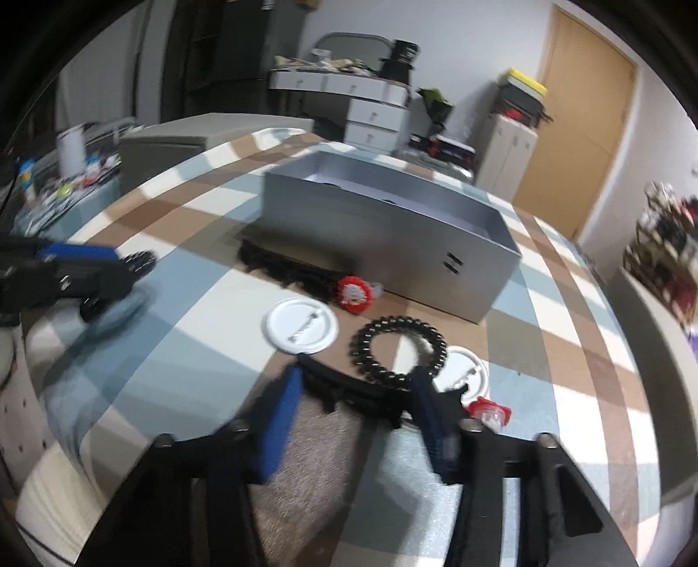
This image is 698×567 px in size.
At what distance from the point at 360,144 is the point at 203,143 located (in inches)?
57.47

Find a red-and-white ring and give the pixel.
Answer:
[355,295]

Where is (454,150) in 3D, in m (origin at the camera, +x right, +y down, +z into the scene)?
(0.526, -0.819, 1.206)

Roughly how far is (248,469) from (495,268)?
0.170 metres

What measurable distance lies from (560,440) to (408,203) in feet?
0.777

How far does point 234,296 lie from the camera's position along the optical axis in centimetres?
16.1

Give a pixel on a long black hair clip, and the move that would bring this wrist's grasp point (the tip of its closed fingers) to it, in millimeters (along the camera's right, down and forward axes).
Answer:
[349, 388], offset (-4, 3, -8)

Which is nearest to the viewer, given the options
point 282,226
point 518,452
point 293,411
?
point 518,452

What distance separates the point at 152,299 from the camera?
14.3 centimetres

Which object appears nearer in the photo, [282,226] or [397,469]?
[397,469]

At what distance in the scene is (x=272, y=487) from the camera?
89 millimetres

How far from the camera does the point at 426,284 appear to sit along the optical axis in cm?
18.1

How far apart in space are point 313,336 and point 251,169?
1.042 ft

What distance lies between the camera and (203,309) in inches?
5.85

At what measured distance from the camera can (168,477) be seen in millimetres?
48

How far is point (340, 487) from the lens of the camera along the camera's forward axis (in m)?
0.095

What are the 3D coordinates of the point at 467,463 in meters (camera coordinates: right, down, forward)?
(0.033, 0.047, 0.064)

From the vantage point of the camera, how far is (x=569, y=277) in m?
0.314
